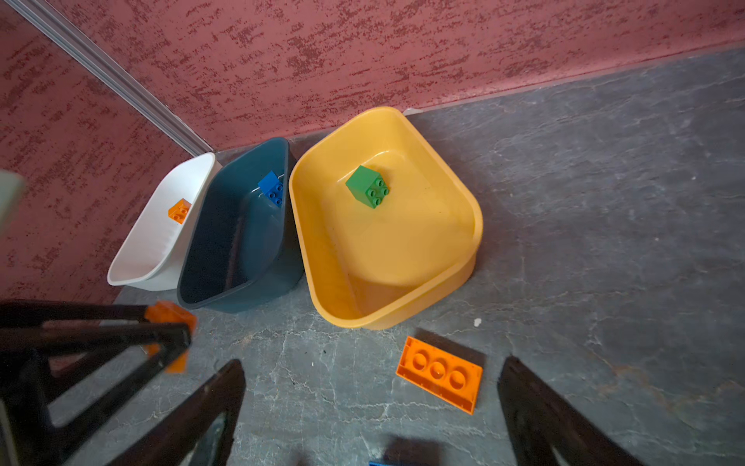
**Question:** Which direction should the orange lego seen at (430, 367) be pushed, away from the camera or toward the camera, so it ends up the same distance from the lens as the blue lego seen at (270, 185)?
**Answer:** away from the camera

**Question:** If I exchange the positions of the blue lego seen at (270, 185) and the orange lego seen at (430, 367), which way does the orange lego seen at (430, 367) travel in this photo, left or right?
**Answer:** left

**Question:** On a mirror-reversed display of this view, which side of the blue lego seen at (270, 185) would the orange lego seen at (430, 367) show up on, right or left?
**Answer:** left

**Question:** Using a depth slice that isolates whichever of the orange lego seen at (430, 367) and the blue lego seen at (270, 185) is nearer, would the slice exclude the blue lego seen at (270, 185)?
**Answer:** yes

